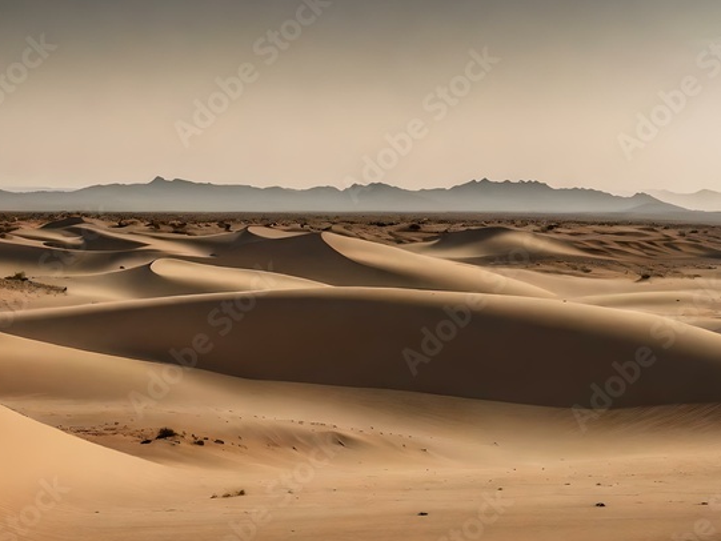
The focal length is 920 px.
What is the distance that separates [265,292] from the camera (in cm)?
3033

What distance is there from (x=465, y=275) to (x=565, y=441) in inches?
1160

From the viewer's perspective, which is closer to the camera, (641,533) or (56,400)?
(641,533)

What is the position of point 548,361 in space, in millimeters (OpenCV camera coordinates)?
(5072, 2484, 25043)

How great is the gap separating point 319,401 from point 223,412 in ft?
11.4

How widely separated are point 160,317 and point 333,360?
21.0 ft

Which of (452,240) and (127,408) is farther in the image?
(452,240)

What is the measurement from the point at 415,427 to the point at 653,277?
133 ft

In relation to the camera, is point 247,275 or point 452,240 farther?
point 452,240

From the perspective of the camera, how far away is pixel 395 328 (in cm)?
2714

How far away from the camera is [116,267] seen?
173ft

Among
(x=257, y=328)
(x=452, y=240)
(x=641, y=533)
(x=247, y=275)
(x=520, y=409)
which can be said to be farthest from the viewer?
(x=452, y=240)

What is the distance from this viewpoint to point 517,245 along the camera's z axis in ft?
246

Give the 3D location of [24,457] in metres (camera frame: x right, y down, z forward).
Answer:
(-4.84, 2.70, 13.00)

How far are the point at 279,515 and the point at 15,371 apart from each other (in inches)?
550

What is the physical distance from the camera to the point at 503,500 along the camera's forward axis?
10896mm

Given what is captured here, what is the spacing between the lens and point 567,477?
1321 centimetres

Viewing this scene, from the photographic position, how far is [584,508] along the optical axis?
10185 millimetres

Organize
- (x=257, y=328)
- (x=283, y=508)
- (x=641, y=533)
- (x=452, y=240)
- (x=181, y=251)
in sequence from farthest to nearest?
1. (x=452, y=240)
2. (x=181, y=251)
3. (x=257, y=328)
4. (x=283, y=508)
5. (x=641, y=533)

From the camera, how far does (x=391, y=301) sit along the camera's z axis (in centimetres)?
2908

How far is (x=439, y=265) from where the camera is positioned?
50.7 m

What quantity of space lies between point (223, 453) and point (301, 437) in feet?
6.73

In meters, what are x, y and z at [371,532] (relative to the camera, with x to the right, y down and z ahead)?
(0.11, 2.72, 9.42)
